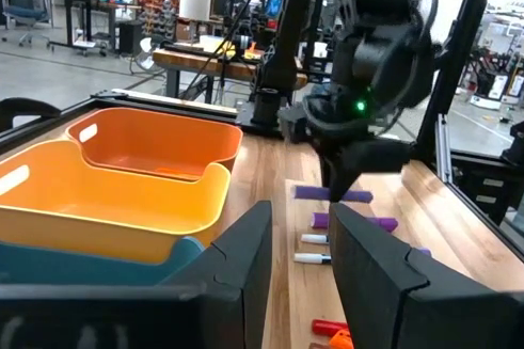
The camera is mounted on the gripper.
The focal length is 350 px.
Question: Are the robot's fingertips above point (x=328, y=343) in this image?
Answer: yes

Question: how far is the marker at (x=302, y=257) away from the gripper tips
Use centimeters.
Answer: 30.5cm

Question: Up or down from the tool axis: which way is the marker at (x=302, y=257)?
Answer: down

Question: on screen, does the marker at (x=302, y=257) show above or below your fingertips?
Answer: below

